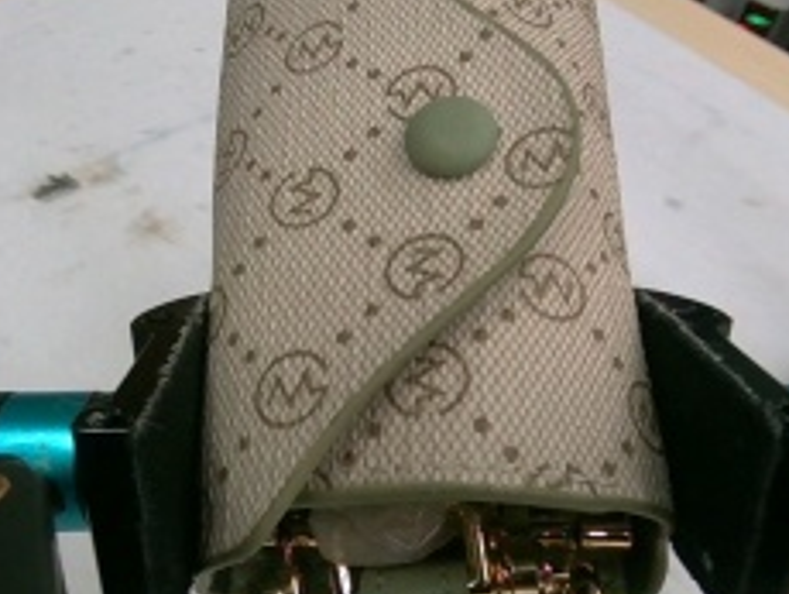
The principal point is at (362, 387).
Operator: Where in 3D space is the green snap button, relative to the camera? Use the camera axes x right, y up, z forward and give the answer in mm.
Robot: (10, 29, 88)
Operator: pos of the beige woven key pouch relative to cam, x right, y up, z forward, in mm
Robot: (7, 13, 85)
